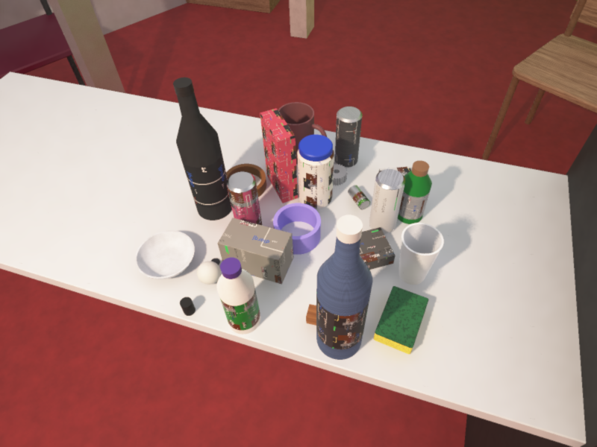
the bottle at pixel (201, 156) distance from viewpoint: 78.5 centimeters
point (201, 211) distance from viewpoint: 90.5 centimeters
the battery at pixel (359, 197) distance from viewpoint: 91.7 centimeters
the cup at pixel (421, 243) distance from viewpoint: 79.2 centimeters
the can at pixel (244, 197) distance from viewpoint: 80.1 centimeters
